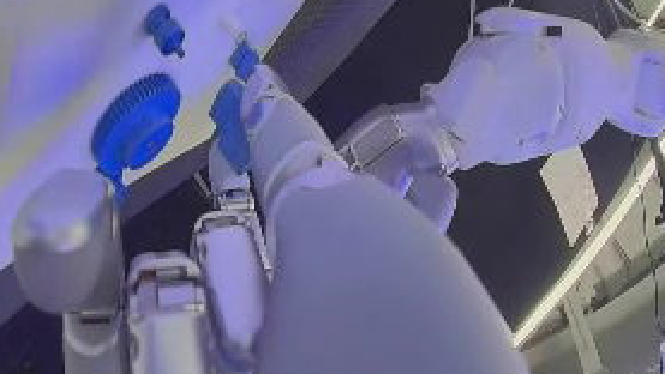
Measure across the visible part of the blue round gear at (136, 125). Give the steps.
Real span ~ 5.7 cm
Opposite edges: (100, 162), (176, 86)
Span in the image = sqrt((176 - 100)**2 + (162 - 86)**2) = 107 px
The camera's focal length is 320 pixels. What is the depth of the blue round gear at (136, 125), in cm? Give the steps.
Depth = focal length * real span / span in the image = 320 * 5.7 / 107 = 17.0 cm
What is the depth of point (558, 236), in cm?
103.0
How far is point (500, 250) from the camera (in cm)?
104.9
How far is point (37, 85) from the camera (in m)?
0.094
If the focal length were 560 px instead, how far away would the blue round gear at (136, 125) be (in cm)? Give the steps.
Depth = focal length * real span / span in the image = 560 * 5.7 / 107 = 29.8 cm
